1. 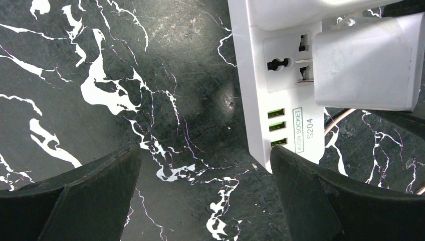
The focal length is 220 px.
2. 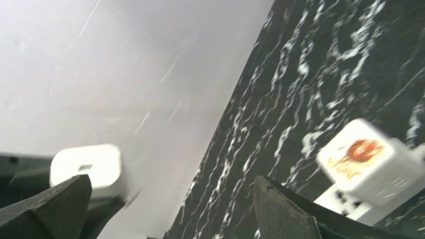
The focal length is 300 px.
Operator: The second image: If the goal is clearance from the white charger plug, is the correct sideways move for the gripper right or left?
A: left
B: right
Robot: B: right
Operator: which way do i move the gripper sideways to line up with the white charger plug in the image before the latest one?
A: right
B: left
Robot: A: right
